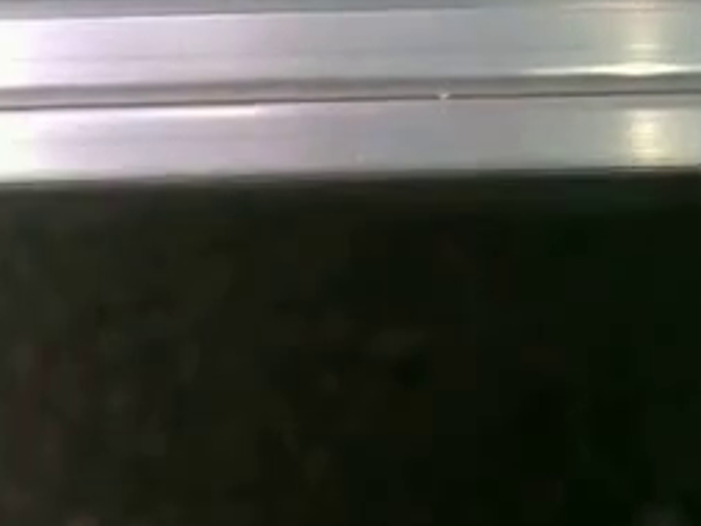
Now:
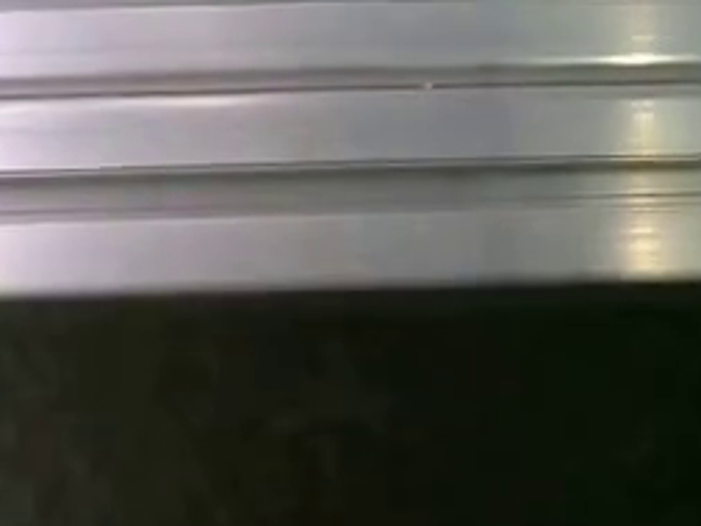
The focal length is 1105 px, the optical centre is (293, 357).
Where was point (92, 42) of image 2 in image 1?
[99, 52]
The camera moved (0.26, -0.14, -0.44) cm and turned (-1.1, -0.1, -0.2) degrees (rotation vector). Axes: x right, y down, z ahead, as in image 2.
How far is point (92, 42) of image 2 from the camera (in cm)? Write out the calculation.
Same point in image 1: (99, 52)
Lens distortion: small
With the camera's turn undone = (99, 52) rotated by (1.1, 0.1, 0.2) degrees = (101, 28)
Shift in y = 28 − 42 = -14 px
Pixels from centre = 28 − 357 = -329 px
Depth = (focal length × move down − pixels from centre × move ahead) / shift = (1105 × (-0.14) − (-329) × (-0.44)) / (-14) = (-154.7 − 144.76) / (-14) = -299.46 / (-14) = 21.4 cm
